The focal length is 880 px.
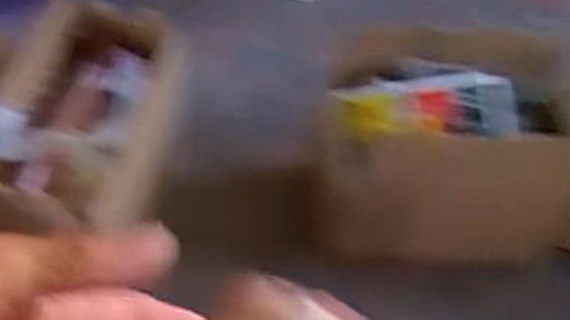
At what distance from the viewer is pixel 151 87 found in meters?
0.697

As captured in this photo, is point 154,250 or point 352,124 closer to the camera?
point 154,250

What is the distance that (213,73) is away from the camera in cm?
95.5

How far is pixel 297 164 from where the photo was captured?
0.856 metres

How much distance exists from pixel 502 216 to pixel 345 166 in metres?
0.136

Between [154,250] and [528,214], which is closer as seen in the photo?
[154,250]

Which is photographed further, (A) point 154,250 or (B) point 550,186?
(B) point 550,186

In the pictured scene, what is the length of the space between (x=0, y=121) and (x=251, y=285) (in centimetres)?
45.2

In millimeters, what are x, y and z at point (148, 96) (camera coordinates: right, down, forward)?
(-108, -50, 696)

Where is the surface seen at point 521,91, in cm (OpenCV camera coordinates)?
(20.2, -6.0, 80.2)

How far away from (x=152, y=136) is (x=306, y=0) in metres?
0.407

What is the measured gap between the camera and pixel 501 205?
30.01 inches

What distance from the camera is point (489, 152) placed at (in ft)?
2.350

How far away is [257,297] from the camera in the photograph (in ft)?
0.835

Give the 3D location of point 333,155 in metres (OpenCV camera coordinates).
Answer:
(0.039, -0.004, 0.761)

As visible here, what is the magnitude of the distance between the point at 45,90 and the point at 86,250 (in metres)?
0.503

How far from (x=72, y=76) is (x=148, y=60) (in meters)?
0.073

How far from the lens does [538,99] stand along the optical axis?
81.0 centimetres

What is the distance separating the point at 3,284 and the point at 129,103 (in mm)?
455

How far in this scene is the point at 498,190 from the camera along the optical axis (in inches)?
29.51

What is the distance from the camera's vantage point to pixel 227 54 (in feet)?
3.047
